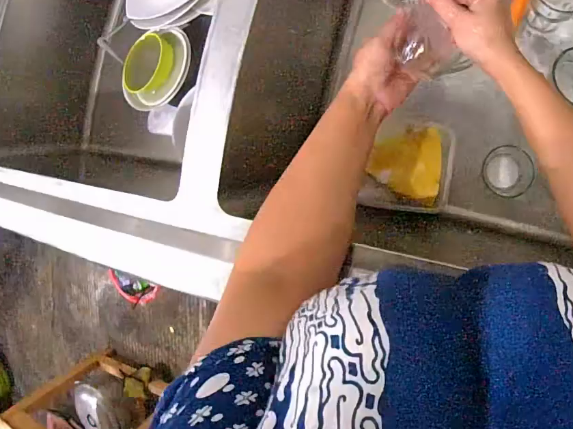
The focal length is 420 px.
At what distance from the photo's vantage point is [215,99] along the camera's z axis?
41.3 centimetres

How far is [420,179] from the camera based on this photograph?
0.540 meters

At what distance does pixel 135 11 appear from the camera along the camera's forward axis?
67.2cm

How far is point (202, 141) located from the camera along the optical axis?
42.3 centimetres

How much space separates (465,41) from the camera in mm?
343

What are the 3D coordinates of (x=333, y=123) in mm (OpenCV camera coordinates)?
(41, -85, 388)

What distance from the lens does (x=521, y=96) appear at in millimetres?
322

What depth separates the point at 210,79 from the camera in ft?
1.354

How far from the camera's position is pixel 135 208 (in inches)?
18.08

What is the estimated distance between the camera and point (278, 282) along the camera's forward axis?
0.319 metres
